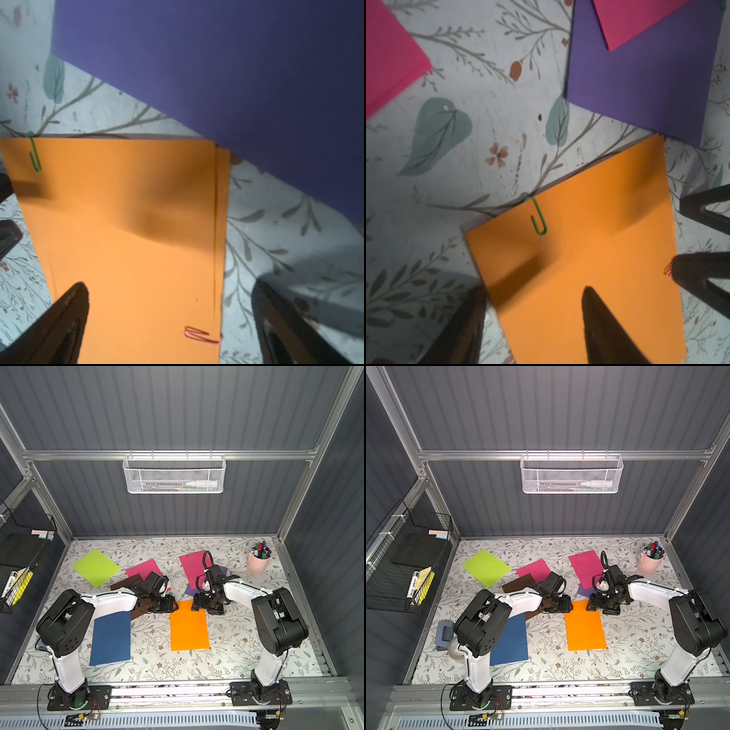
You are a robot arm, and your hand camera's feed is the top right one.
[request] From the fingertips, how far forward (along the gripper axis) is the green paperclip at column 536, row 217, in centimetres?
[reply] Approx. 2.6 centimetres
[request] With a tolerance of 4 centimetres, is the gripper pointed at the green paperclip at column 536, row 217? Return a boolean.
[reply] True
